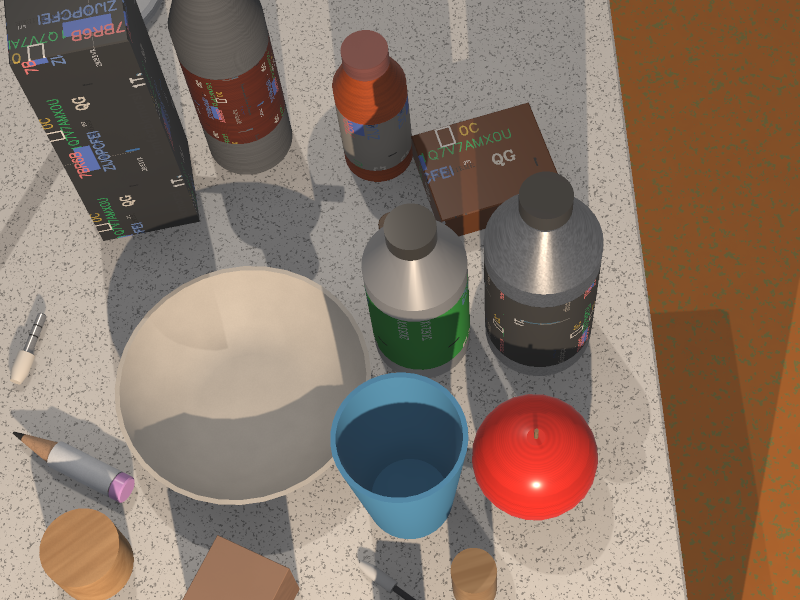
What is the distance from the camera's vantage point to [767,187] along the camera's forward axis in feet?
6.611

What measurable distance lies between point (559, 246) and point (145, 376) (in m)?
0.288

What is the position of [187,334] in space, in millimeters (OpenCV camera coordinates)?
(-139, 23, 906)

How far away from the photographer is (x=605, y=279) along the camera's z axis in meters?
0.922

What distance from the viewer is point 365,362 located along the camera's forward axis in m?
0.865

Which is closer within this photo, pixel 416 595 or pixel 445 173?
pixel 416 595

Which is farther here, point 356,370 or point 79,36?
point 356,370

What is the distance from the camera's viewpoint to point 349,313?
2.889 ft

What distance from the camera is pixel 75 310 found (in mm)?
936

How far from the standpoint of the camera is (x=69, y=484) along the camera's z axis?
882 millimetres

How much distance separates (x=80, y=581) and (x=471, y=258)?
327 mm

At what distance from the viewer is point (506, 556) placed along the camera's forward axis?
84.4cm

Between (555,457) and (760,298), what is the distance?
47.86 inches

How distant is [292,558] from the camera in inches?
33.53

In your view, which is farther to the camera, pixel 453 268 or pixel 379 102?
pixel 379 102

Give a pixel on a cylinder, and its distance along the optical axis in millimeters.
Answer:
(474, 575), 799 millimeters

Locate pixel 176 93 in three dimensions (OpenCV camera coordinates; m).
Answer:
(-0.162, -0.150, 1.009)

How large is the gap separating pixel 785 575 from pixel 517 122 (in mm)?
1032
